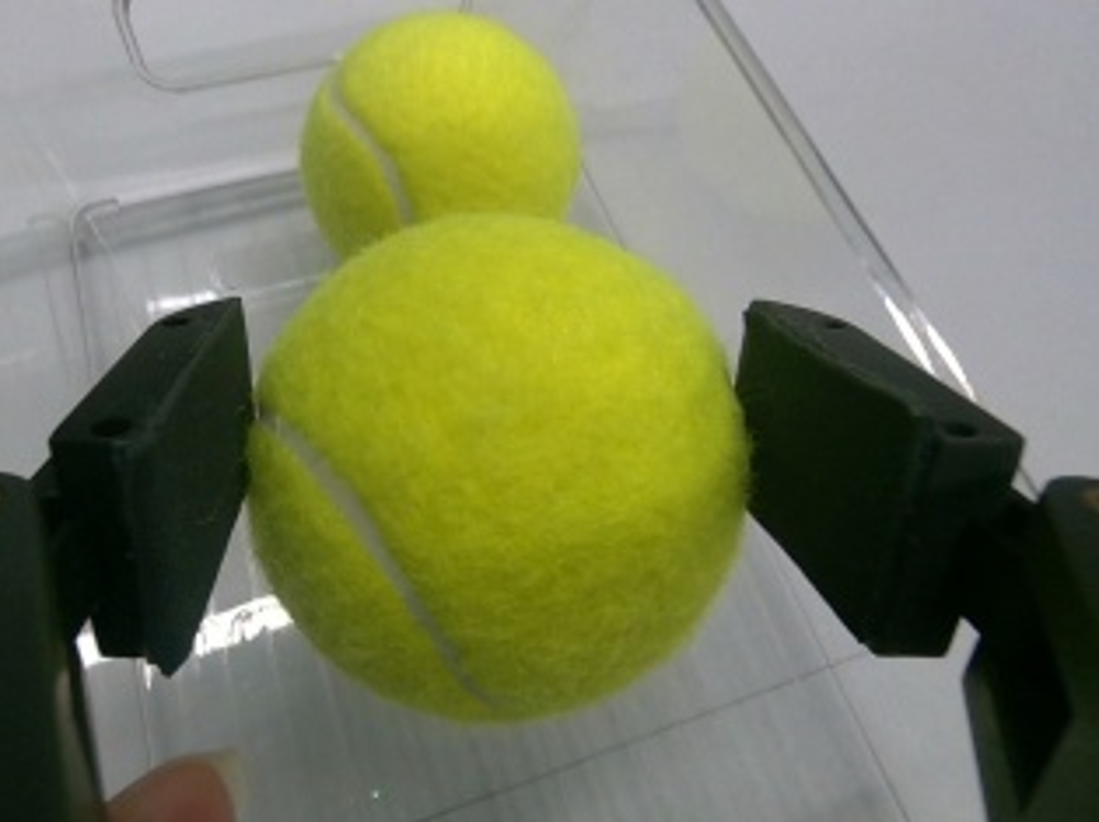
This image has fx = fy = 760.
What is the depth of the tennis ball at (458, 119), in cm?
17.0
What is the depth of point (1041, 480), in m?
0.201
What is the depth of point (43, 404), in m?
0.195
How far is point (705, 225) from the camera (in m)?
0.230
